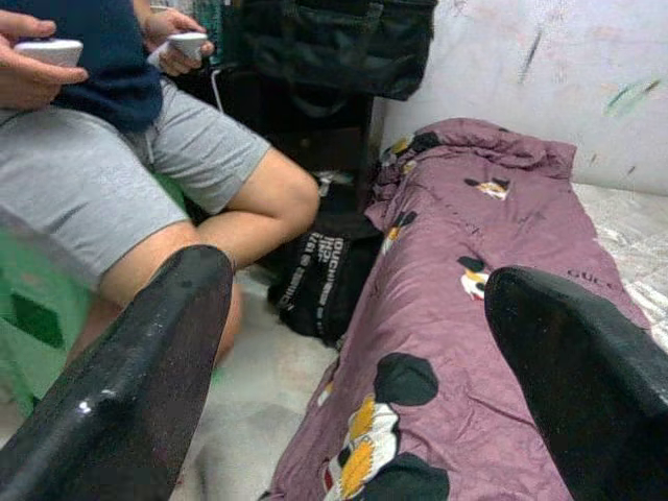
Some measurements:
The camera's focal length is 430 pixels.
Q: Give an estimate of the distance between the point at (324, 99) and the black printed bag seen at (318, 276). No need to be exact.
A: around 45 cm
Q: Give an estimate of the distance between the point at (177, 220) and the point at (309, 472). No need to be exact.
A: around 49 cm
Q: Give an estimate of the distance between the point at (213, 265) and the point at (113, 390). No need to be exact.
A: around 4 cm
